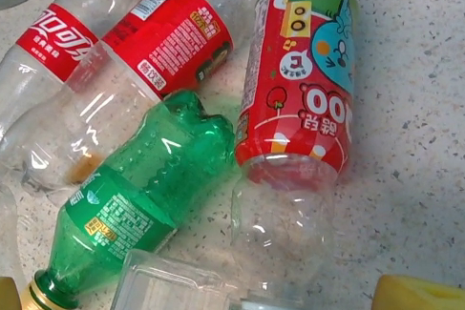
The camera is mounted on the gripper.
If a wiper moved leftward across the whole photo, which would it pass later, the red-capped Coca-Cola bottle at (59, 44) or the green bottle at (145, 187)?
The red-capped Coca-Cola bottle.
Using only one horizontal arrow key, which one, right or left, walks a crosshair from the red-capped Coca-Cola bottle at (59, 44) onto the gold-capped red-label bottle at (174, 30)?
Right.
